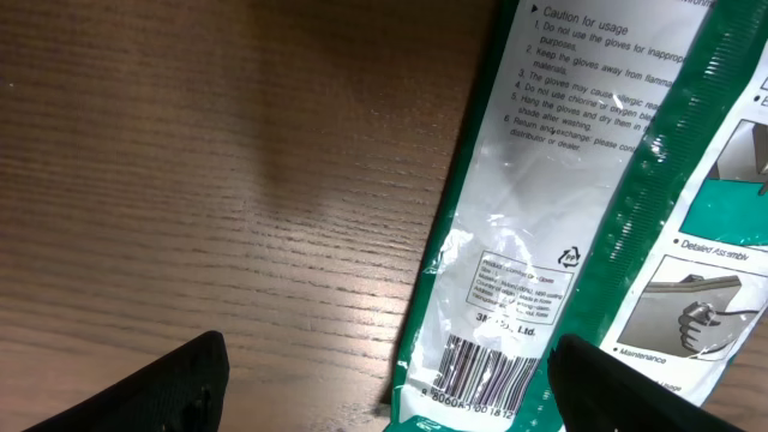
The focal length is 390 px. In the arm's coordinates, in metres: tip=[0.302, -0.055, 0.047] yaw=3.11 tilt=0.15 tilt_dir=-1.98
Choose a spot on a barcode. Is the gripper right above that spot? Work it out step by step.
Barcode: pixel (484, 378)
Where the gripper would land: (376, 257)
Offset right in the picture ≈ 0.044 m
Offset up in the picture ≈ -0.050 m
Picture right, in the arm's axes = (cos(yaw), sin(yaw)) = (cos(3.11), sin(3.11)) = (-1.000, 0.032)
Picture up, in the arm's axes = (-sin(yaw), cos(yaw)) = (-0.032, -1.000)
Move = offset right × picture right + offset up × picture up = 0.044 × (-1.000, 0.032) + (-0.050) × (-0.032, -1.000) = (-0.042, 0.051) m
Goal = tip + move = (0.302, -0.055) + (-0.042, 0.051) = (0.260, -0.004) m
Distance to move = √((-0.042)² + 0.051²) = 0.066 m
Lined up (within 0.02 m)? 0.066 ≥ 0.02, so no
